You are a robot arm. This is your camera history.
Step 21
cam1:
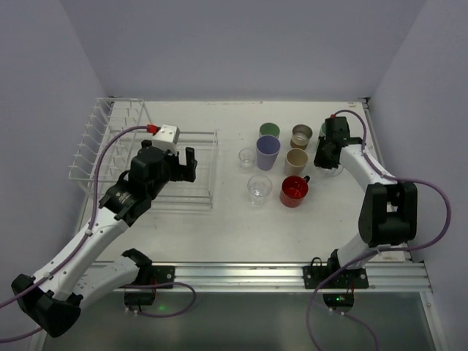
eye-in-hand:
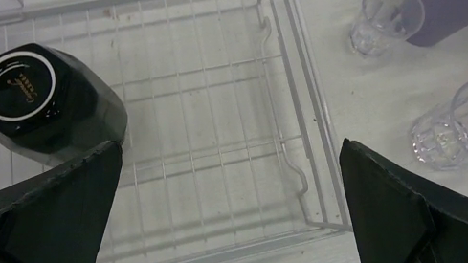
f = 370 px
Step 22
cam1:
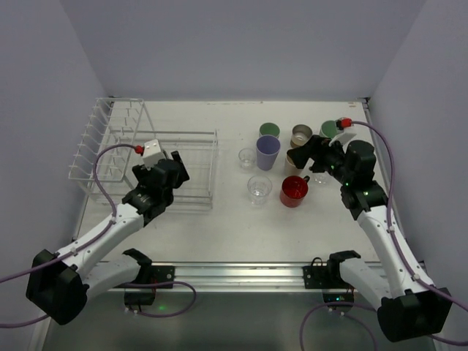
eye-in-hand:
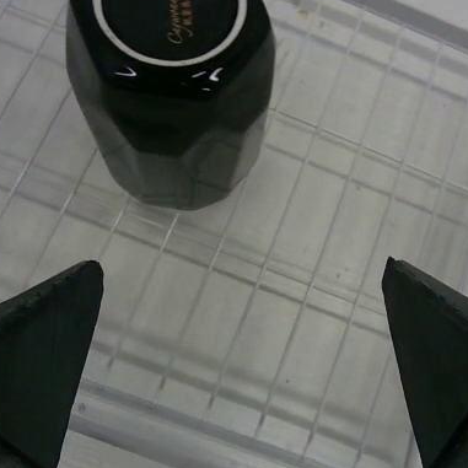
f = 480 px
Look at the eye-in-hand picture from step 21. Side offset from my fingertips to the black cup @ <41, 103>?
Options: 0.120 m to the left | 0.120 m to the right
0.120 m to the left
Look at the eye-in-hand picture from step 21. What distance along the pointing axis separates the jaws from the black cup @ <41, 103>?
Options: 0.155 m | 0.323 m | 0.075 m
0.075 m
